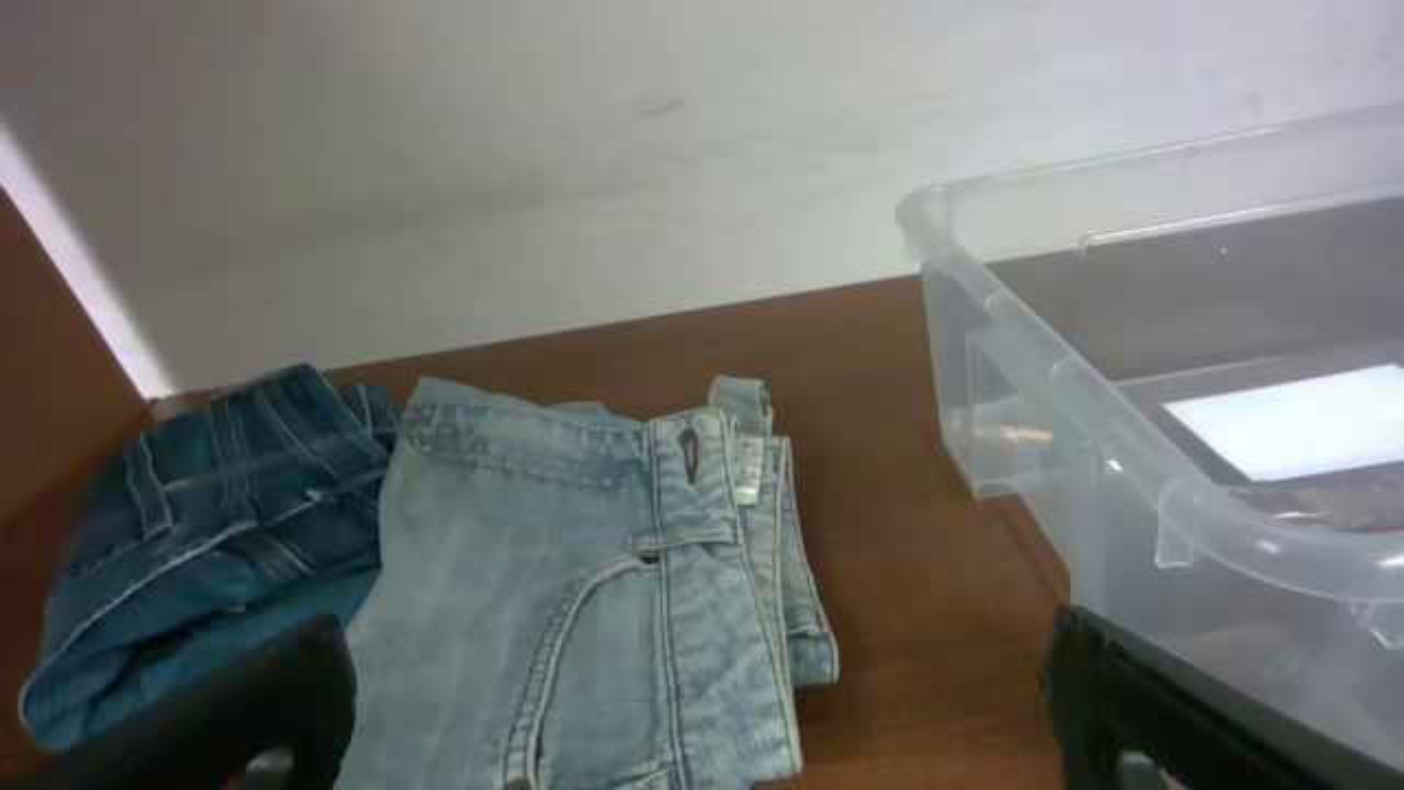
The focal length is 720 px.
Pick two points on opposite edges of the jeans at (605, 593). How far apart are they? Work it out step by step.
Real size ≈ 19.5 cm
Edges: (380, 583), (816, 603)
Size in pixels = √((816 − 380)² + (603 − 583)²) = 436 px
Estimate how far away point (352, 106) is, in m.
0.549
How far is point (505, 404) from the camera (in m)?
0.377
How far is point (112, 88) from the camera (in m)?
0.544
